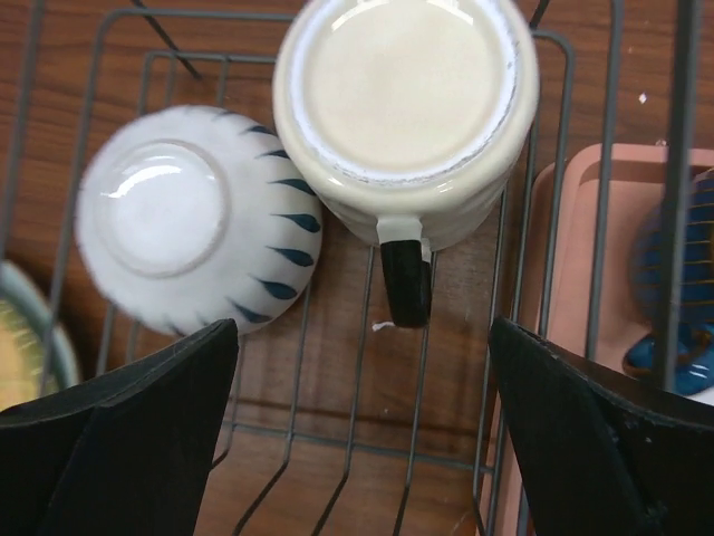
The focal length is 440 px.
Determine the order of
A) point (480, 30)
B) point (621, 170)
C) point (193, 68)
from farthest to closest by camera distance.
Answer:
point (193, 68) > point (621, 170) > point (480, 30)

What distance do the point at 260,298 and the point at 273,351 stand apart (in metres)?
0.066

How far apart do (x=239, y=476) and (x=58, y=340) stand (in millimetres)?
122

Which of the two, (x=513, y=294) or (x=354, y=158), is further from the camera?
(x=513, y=294)

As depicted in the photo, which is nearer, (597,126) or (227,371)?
(227,371)

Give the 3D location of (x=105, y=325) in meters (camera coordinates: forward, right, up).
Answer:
(0.251, -0.151, -0.029)

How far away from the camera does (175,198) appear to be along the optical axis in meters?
0.173

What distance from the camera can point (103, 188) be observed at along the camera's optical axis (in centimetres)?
17.9

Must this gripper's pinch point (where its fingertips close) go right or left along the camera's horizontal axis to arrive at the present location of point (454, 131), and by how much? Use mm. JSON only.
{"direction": "right", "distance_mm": 28}

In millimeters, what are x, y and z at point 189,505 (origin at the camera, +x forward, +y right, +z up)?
(109, -44, -58)

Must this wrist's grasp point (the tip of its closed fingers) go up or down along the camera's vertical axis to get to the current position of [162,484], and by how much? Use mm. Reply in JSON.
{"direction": "down", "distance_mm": 28}

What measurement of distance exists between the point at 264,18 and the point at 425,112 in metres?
0.161

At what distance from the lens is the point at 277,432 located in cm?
24.0

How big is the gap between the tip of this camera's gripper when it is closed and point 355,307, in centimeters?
9.1

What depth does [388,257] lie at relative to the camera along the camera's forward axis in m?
0.144

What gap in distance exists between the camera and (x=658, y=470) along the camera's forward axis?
64 mm

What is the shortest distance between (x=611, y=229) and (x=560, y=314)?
0.155ft

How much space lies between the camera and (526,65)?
0.128 m

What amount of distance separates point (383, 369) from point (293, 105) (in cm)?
14.7

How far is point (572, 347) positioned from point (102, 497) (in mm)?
198

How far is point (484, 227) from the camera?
0.235m

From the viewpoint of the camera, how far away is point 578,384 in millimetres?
88

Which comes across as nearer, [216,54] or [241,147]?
[241,147]

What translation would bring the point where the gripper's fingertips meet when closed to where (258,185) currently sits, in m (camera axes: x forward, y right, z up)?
(0.029, -0.042, 0.054)

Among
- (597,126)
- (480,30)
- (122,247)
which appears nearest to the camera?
(480,30)

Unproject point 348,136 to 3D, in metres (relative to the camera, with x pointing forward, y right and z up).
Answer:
(0.136, -0.005, 0.043)

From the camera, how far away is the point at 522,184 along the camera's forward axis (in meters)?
0.235
